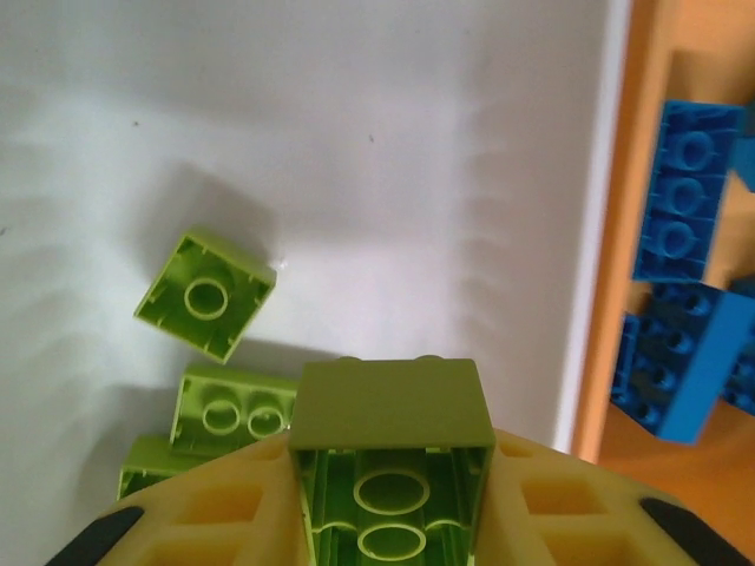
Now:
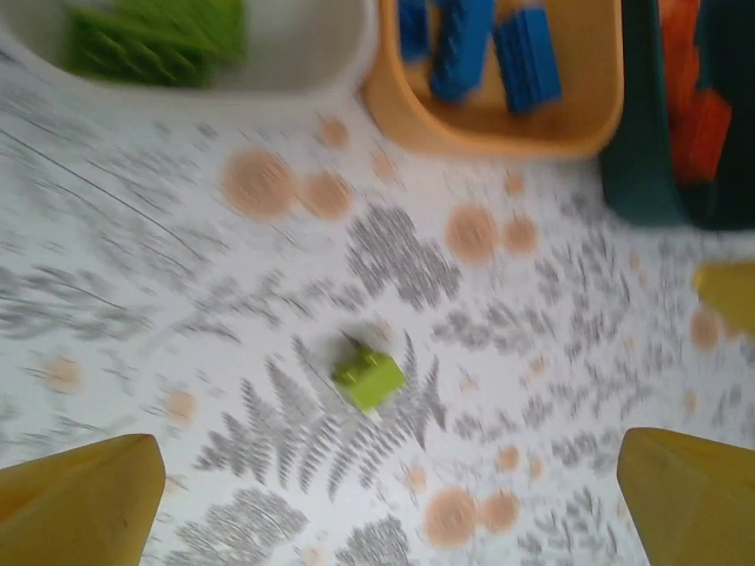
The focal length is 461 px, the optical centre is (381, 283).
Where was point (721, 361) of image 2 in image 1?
out of view
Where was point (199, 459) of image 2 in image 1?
out of view
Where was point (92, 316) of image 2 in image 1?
out of view
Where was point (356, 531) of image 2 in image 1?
out of view
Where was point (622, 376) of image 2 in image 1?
out of view
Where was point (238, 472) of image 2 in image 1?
out of view
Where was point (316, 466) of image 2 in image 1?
out of view
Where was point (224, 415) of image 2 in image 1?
out of view
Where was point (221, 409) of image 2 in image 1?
out of view
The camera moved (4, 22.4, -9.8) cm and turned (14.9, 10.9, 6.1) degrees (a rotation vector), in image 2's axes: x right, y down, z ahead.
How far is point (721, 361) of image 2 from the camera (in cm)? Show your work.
Match in image 1: out of view, so can't triangulate
Depth ~ 42.3 cm
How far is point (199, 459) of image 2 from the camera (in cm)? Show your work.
Match in image 1: out of view, so can't triangulate
Depth ~ 25.1 cm
